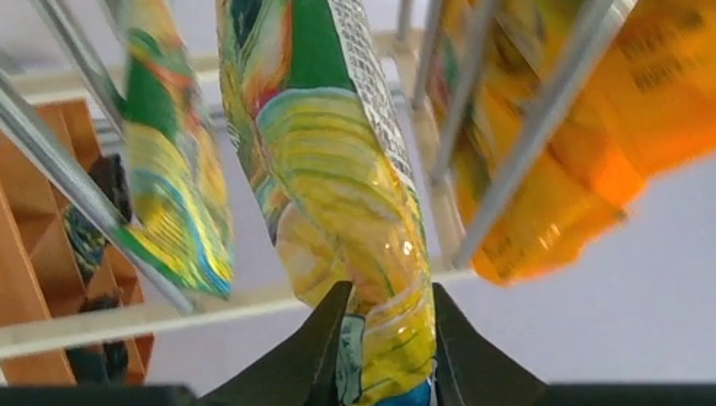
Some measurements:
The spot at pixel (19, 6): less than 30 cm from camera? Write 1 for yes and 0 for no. 0
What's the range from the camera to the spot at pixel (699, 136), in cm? ~20.4 cm.
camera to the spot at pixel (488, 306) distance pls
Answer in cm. ~87.2 cm.
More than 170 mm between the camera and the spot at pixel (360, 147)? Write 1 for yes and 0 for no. 0
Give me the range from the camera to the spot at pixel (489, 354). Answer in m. ~0.094 m.
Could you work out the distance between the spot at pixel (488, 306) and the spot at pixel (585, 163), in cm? ~64.4 cm.
